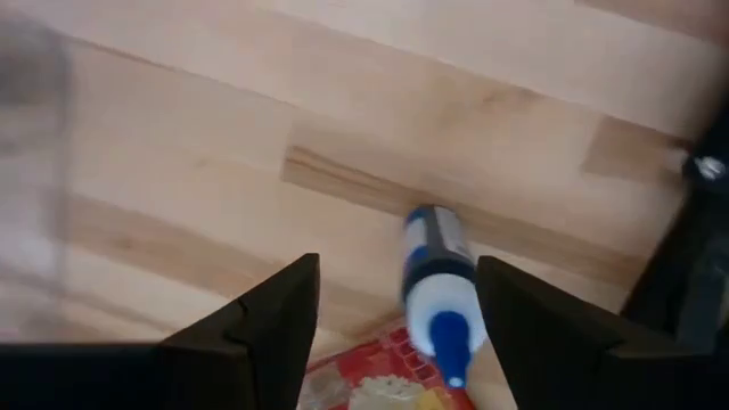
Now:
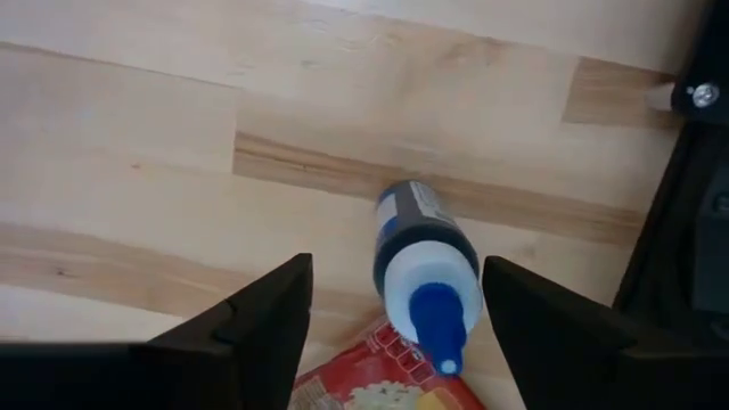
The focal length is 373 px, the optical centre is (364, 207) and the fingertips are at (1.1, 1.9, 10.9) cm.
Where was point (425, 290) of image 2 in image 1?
[442, 317]
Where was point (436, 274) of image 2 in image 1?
[452, 304]
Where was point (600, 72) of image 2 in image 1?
[621, 130]
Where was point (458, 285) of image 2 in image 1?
[468, 315]
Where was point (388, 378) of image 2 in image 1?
[395, 373]
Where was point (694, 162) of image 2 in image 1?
[695, 223]
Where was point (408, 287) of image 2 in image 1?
[429, 312]
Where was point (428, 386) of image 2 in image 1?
[429, 385]
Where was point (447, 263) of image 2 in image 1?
[461, 295]
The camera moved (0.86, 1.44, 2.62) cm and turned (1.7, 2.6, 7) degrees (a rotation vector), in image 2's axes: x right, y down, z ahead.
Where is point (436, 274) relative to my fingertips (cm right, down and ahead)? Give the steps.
Match in image 1: (452, 304)
Lens distortion: small
With the camera's turn undone = (452, 304) rotated by (-1.7, -2.6, -7) degrees = (447, 304)
Disparity in y = 304 - 274 = 30 px
Pixels from centre = 304 - 207 = 97 px
Depth = (focal length * move down - pixels from centre * move ahead) / disparity = (373 * 1.44 - 97 * 2.62) / 30 = (537.12 - 254.14) / 30 = 282.98 / 30 = 9.4 cm
Right of the camera = (x - centre x) * depth / focal length = (436 - 364) * 9.4 / 373 = 1.8 cm
Down from the camera = (y - centre y) * depth / focal length = (274 - 207) * 9.4 / 373 = 1.7 cm
Offset = (right, down, depth) - fingertips = (1.8, 1.7, 9.4) - (1.1, 1.9, 10.9) = (0.7, -0.2, -1.5) cm
Between the fingers? yes
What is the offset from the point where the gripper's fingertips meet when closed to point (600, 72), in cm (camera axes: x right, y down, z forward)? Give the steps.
Match in image 1: (621, 130)
Lens distortion: small
With the camera's turn undone = (621, 130) rotated by (-1.7, -2.6, -7) degrees = (585, 115)
Disparity in y = 115 - 72 = 43 px
Pixels from centre = 115 - 207 = -92 px
Depth = (focal length * move down - pixels from centre * move ahead) / disparity = (373 * 1.44 - (-92) * 2.62) / 43 = (537.12 - (-241.04)) / 43 = 778.16 / 43 = 18.1 cm
Right of the camera ~ 11.6 cm
Down from the camera ~ -6.6 cm
Offset = (right, down, depth) - fingertips = (11.6, -6.6, 18.1) - (1.1, 1.9, 10.9) = (10.5, -8.5, 7.2) cm
Between the fingers? no
